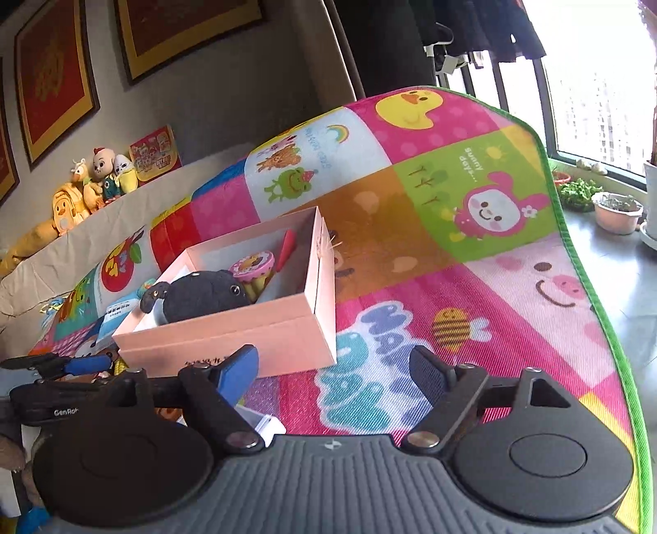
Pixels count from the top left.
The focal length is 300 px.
Distance of the pink cardboard box @ (230,337) from the lens? (in m) 0.212 m
I want to know how far the white block @ (263,425) is from the camera. (in m) 0.175 m
which one closer to camera, the pink toy drum @ (255,267) or the black plush toy @ (201,296)? The black plush toy
Distance from the pink cardboard box @ (230,337) to the white block @ (263,425)? (in m) 0.070 m
Estimate the camera's range to the spot at (339,239). (in m) 0.402 m
